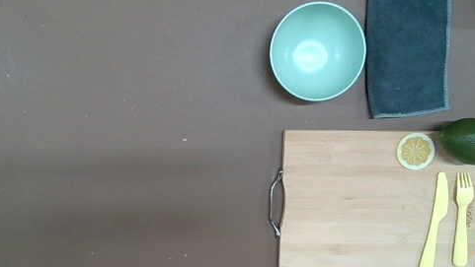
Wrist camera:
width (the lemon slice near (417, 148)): 0.058 m
